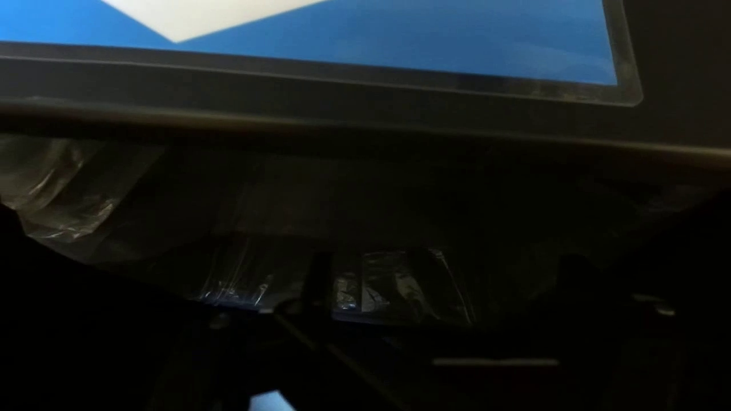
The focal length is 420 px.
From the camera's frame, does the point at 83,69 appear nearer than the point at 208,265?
Yes

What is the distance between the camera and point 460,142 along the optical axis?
0.132 metres

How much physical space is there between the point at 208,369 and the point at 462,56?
0.388 feet

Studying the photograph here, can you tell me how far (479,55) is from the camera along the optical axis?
13.9cm

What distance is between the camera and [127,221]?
13.16 inches

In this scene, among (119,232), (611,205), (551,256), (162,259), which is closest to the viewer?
(611,205)

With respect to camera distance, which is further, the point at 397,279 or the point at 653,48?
the point at 397,279

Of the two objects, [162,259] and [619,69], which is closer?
[619,69]

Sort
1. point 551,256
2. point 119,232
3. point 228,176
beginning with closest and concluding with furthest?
point 551,256
point 119,232
point 228,176

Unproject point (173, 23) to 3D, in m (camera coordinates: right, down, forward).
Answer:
(-0.068, -0.065, 0.147)

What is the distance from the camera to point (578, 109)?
0.131 m

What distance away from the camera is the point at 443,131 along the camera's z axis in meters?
0.130

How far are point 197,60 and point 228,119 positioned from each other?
0.025m

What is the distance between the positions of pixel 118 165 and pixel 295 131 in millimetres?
229

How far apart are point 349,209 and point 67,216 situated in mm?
294

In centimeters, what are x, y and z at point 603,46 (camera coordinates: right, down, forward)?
(7.9, -5.4, 14.0)

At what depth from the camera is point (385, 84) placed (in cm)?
13.6

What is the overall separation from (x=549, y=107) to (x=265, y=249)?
42.6 centimetres

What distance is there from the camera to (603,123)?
129mm

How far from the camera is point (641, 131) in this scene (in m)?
0.127

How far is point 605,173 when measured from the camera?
136 mm

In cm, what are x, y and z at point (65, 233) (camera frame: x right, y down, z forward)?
(-21.3, 1.8, 29.7)

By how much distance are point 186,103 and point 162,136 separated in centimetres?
1.7
